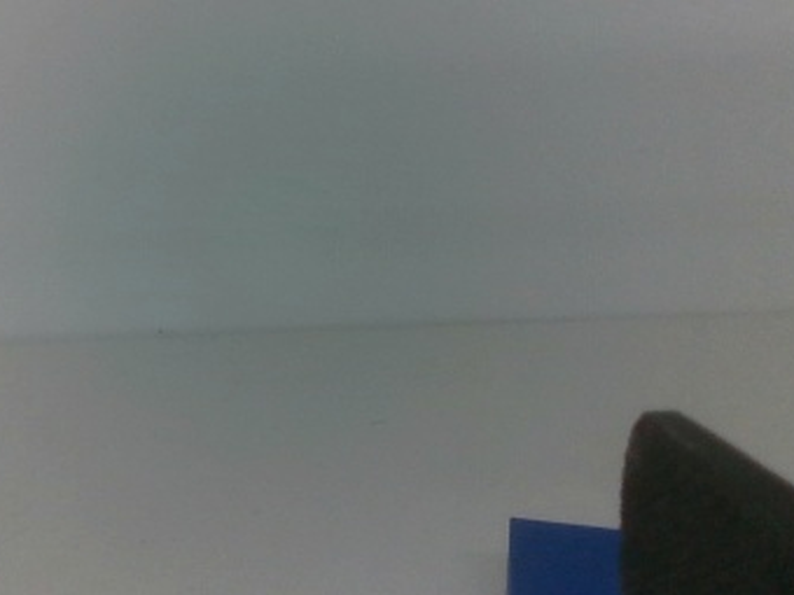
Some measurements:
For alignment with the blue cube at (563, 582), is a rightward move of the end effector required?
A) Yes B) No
A) Yes
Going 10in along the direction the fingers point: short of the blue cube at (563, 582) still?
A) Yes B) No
B) No
